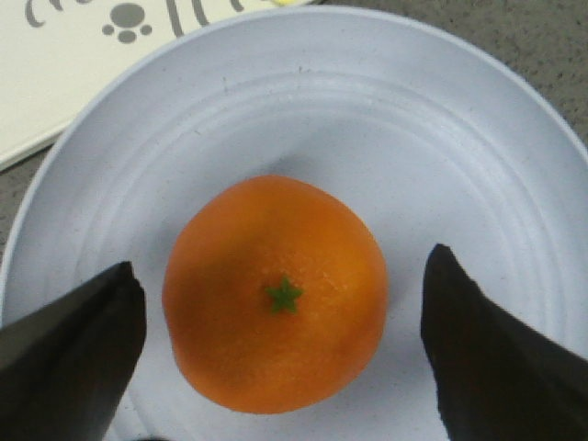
[INFO] pixel x=234, y=203 depth (from camera) (cm): 14
[INFO] pixel x=350, y=246/pixel x=451, y=238 closer to camera: pixel x=350, y=246
[INFO] pixel x=168, y=354 distance to camera (cm): 18
[INFO] pixel x=163, y=203 camera distance (cm): 19
[INFO] pixel x=163, y=203 distance from pixel x=350, y=246 (cm): 9
[INFO] pixel x=203, y=137 distance to camera (cm): 19
[INFO] line length pixel x=451, y=238 to pixel x=234, y=203 (cm): 10
[INFO] pixel x=283, y=147 camera distance (cm): 20
